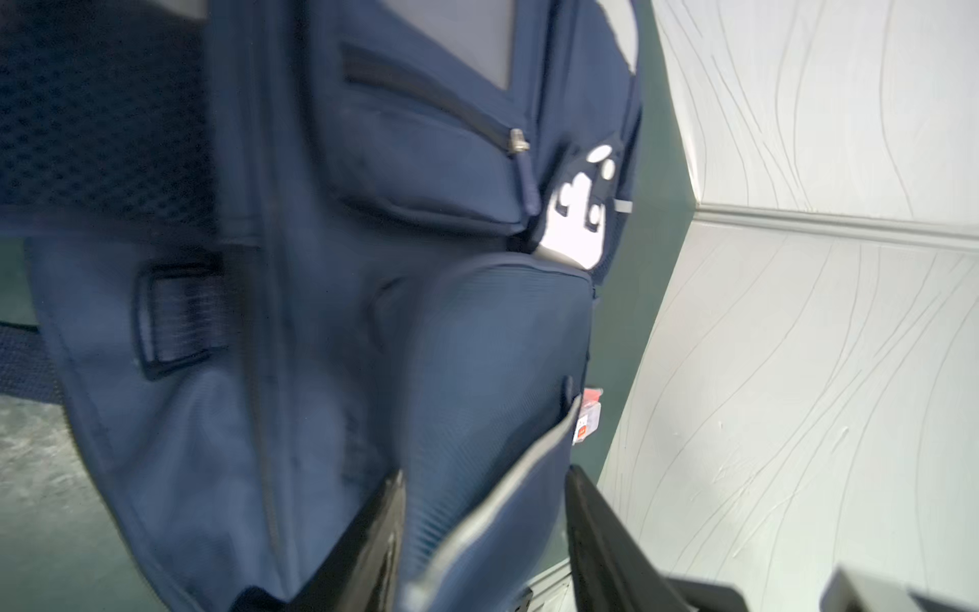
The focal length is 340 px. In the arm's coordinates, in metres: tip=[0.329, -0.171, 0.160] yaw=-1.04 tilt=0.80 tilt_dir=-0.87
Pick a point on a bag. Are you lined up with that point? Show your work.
Bag: pixel (314, 198)
Spot straight below the gripper: (333, 368)
Error right in the image ~ -0.008 m
Error up in the image ~ 0.071 m
Image right, in the arm's axes = (cos(yaw), sin(yaw)) = (cos(-1.04), sin(-1.04)) = (0.506, -0.862)
Image up, in the arm's axes = (-sin(yaw), cos(yaw)) = (0.862, 0.506)
Move = error right * image right + error up * image up = -0.008 * (0.506, -0.862) + 0.071 * (0.862, 0.506) = (0.057, 0.043) m
New position = tip + move = (0.329, -0.171) + (0.057, 0.043) = (0.386, -0.128) m
Length of the move = sqrt(0.057**2 + 0.043**2) = 0.071 m
Lined up (within 0.02 m)? 0.071 >= 0.02, so no
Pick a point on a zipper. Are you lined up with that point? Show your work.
Zipper: pixel (368, 69)
Spot straight below the gripper: (333, 368)
Error right in the image ~ 0.012 m
Error up in the image ~ 0.107 m
Image right, in the arm's axes = (cos(yaw), sin(yaw)) = (cos(-1.04), sin(-1.04)) = (0.506, -0.862)
Image up, in the arm's axes = (-sin(yaw), cos(yaw)) = (0.862, 0.506)
Move = error right * image right + error up * image up = 0.012 * (0.506, -0.862) + 0.107 * (0.862, 0.506) = (0.098, 0.044) m
New position = tip + move = (0.329, -0.171) + (0.098, 0.044) = (0.427, -0.127) m
Length of the move = sqrt(0.098**2 + 0.044**2) = 0.107 m
Lined up (within 0.02 m)? 0.107 >= 0.02, so no
